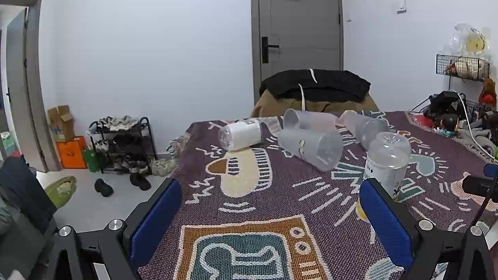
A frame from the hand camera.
to get centred horizontally in the frame, the white label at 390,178 needs to go left.
depth from camera, the black garment at 335,86 vs the white label: farther
To reach the horizontal middle of the picture, the black garment at 335,86 must slide left.
